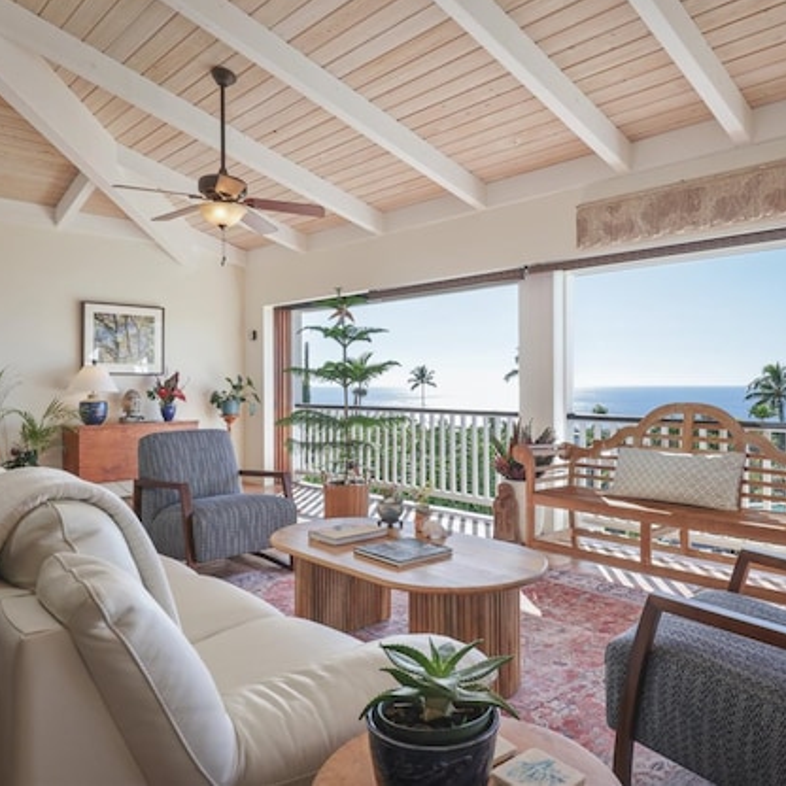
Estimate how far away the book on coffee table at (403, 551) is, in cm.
260.4
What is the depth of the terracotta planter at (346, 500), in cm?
453.1
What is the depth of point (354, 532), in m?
2.94
